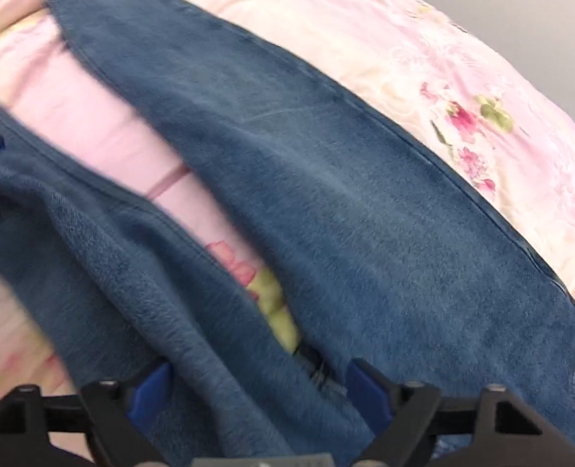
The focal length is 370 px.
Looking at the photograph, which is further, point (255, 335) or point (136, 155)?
point (136, 155)

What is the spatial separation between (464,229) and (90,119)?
38.2 cm

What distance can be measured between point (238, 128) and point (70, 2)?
16.40 inches

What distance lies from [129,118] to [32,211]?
13.6 centimetres

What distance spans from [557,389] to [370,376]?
25.8cm

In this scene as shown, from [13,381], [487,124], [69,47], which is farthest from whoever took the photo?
[487,124]

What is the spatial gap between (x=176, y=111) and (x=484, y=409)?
0.34 metres

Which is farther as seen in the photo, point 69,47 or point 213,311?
point 69,47

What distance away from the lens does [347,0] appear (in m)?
0.60

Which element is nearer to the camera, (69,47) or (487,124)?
(69,47)

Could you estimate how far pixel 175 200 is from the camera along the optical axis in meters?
0.29

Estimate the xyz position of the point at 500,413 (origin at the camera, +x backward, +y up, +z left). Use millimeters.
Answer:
(-74, -43, -54)

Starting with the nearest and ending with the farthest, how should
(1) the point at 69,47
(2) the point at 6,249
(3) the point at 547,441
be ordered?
(3) the point at 547,441 → (2) the point at 6,249 → (1) the point at 69,47

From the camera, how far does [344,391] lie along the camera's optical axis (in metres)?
0.23

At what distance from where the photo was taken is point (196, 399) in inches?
6.97

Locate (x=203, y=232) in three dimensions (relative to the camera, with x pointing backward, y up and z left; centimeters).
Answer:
(-27.4, 0.2, 6.3)

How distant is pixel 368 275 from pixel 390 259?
3.0cm

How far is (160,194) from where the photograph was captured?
0.944ft

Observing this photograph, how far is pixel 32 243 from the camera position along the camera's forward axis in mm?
238

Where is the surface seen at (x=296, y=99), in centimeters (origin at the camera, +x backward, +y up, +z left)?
(-39.6, 14.9, -1.2)

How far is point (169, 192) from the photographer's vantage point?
0.29 m

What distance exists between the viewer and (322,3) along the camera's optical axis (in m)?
0.57

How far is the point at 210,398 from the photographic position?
0.17 metres
